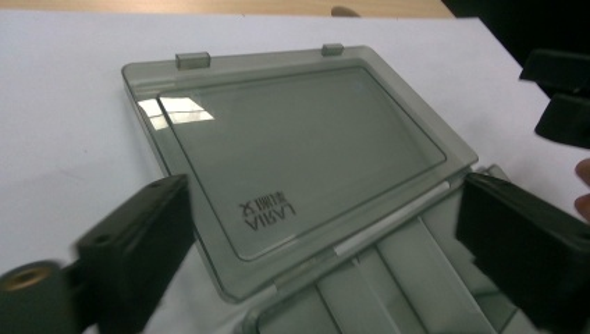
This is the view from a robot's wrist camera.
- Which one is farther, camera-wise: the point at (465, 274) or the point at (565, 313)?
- The point at (465, 274).
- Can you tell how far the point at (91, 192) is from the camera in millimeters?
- Approx. 136 mm.
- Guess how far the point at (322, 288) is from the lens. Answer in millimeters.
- Approx. 154 mm.
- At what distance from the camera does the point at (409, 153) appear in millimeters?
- Approx. 237 mm.
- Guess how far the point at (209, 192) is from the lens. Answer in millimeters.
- Approx. 157 mm.
